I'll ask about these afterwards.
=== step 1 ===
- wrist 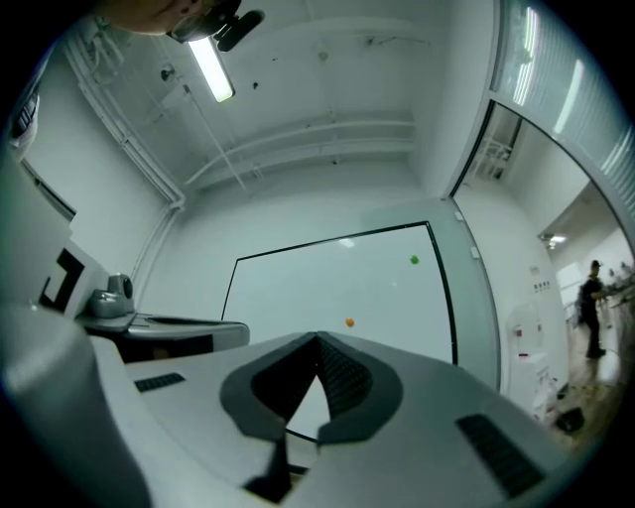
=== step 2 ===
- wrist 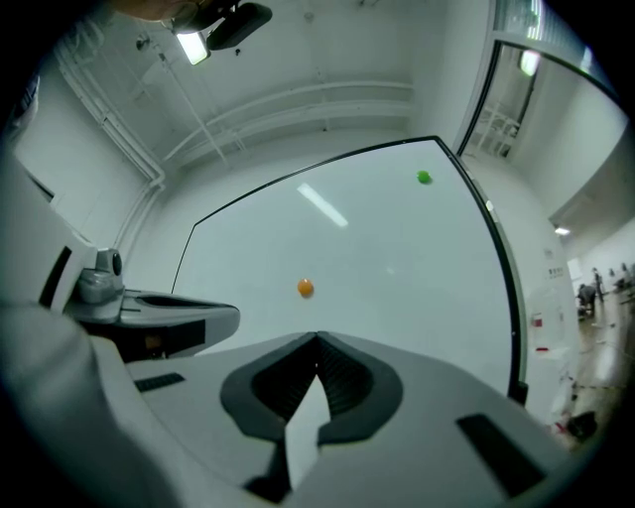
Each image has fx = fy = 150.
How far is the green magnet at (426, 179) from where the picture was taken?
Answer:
0.26m.
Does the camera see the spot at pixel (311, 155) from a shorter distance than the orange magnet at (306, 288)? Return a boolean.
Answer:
False
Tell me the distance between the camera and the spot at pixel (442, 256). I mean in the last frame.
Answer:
0.20m.
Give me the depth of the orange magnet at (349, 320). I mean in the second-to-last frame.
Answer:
0.52m.
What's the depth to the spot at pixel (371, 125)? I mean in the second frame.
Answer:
1.63m.
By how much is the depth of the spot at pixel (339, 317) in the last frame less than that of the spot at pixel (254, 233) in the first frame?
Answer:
1.37m.
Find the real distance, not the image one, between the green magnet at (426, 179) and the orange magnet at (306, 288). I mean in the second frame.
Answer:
0.33m.
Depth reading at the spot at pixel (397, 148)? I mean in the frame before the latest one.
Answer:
1.67m.
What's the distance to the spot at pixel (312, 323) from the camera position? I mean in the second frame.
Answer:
0.25m.
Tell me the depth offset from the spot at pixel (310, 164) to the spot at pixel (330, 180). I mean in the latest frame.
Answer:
-1.07m.
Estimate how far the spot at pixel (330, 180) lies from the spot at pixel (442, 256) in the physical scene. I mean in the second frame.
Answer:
0.31m.
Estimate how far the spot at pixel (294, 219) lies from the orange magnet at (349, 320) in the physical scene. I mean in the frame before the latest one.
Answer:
1.33m.
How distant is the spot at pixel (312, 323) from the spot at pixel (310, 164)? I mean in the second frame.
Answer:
1.60m.
